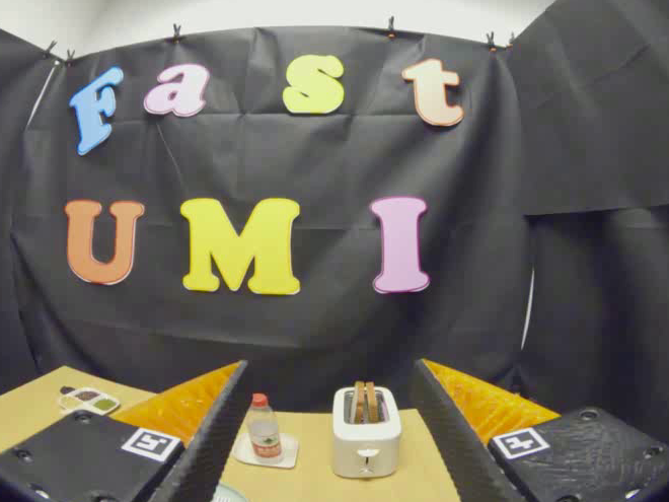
Q1. Which of the surface at (148,145) and the surface at (549,187) is the camera farther from?
A1. The surface at (148,145)

Q2. From this vantage point, how far off is the surface at (156,337)?
A2. Roughly 874 millimeters

Q3. camera to the surface at (530,213) distance pls
A3. Roughly 833 millimeters

Q4. How far off is the surface at (576,325) from whoever took this picture?
A4. Roughly 641 millimeters

